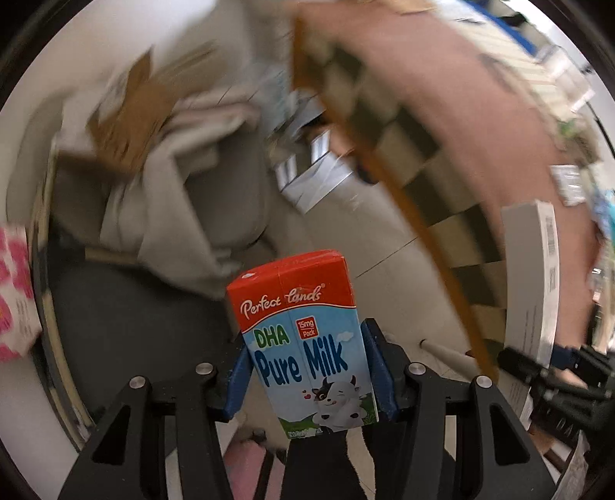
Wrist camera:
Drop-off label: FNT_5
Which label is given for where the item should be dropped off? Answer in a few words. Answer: FNT_5
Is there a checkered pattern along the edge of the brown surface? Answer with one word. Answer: Yes
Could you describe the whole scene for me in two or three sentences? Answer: A dark gripper holds a red and light blue carton of milk near the bottom of a wide-angle view. Behind it is a blurry, cluttered room with a brown surface edged in a checkered pattern on the right. On the left there are grey fabric and a brown cardboard-like item on top of what looks like seating.
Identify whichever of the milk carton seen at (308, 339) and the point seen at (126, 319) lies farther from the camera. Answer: The point seen at (126, 319).
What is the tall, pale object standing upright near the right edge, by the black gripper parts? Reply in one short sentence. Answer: It is a narrow white box or carton.
